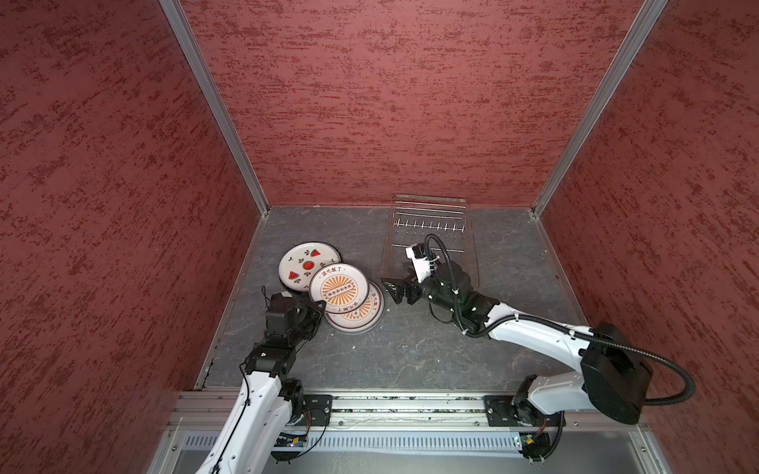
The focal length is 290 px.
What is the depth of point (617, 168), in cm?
85.8
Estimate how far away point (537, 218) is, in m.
1.293
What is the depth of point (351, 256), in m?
1.093
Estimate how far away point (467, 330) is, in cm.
60.3
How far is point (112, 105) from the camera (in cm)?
58.1
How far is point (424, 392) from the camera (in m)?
0.798
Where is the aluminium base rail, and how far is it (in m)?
(349, 412), 0.765 m
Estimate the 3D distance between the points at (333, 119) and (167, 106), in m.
0.447
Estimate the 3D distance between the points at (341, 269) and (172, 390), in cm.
53.4
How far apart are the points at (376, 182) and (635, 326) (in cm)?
94.4
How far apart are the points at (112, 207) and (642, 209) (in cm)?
126.1
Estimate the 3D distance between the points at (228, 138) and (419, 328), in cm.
91.5
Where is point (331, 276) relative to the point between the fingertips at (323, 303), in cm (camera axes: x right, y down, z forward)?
0.9, -6.8, 6.7
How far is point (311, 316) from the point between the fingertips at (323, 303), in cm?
10.3
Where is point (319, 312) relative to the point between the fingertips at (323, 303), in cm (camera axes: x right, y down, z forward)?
1.5, -0.3, -11.3
